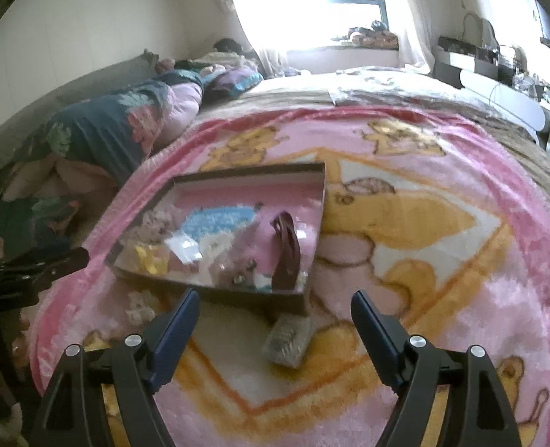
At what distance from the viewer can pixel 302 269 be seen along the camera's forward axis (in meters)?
0.24

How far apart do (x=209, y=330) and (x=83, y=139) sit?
537mm

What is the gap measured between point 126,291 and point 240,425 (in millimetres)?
241

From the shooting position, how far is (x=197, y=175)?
420mm

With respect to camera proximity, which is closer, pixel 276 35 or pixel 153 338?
pixel 153 338

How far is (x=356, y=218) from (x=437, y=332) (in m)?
0.18

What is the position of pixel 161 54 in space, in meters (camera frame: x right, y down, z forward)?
(-1.176, -1.773, 1.736)

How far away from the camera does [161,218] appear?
33.2 cm

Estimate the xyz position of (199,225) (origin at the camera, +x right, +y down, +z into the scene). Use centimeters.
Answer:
(-11.5, 0.3, 34.3)

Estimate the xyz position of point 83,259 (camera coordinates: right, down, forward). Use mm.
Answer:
(-160, 28, 144)

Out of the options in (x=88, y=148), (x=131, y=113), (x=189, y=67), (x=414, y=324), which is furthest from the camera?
(x=189, y=67)

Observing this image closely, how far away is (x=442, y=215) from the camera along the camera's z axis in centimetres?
25.9

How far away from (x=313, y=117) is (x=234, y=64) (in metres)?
1.79

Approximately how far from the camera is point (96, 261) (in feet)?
1.14

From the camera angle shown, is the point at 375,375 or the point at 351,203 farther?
the point at 351,203

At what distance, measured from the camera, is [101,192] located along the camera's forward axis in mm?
545

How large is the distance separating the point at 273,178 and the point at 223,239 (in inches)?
6.36

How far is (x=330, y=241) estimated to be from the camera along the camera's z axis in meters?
0.28

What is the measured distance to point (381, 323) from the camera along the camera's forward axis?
0.08 meters

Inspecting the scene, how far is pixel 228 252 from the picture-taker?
24.4 cm

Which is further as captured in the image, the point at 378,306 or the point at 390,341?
the point at 378,306

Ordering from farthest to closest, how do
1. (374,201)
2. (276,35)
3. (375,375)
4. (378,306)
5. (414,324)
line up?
(276,35) → (374,201) → (378,306) → (414,324) → (375,375)

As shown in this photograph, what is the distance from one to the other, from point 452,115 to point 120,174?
38.46 inches
